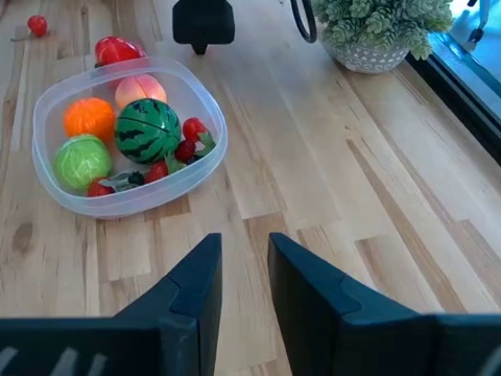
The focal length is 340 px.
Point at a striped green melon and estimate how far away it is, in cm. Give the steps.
Pixel: (146, 124)
Endpoints: (147, 98), (147, 163)
Size in pixels = 163 - 98 = 65 px
Physical size ≈ 5.7 cm
Depth = focal length × physical size / size in pixels = 340 × 5.7 / 65 = 29.8 cm
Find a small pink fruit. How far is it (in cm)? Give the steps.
Pixel: (140, 87)
Endpoints: (115, 95), (160, 86)
Size in pixels = √((160 - 115)² + (95 - 86)²) = 46 px
Physical size ≈ 4.6 cm
Depth = focal length × physical size / size in pixels = 340 × 4.6 / 46 = 34.0 cm
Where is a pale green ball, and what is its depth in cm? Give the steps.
Pixel: (81, 156)
Endpoints: (58, 177), (105, 146)
Size in pixels = √((105 - 58)² + (177 - 146)²) = 56 px
Physical size ≈ 4.9 cm
Depth = focal length × physical size / size in pixels = 340 × 4.9 / 56 = 29.8 cm
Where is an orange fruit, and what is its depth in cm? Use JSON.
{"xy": [89, 114], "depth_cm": 32.5}
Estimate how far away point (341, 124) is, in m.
0.39
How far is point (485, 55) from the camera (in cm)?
226.3
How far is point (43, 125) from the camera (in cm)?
32.1
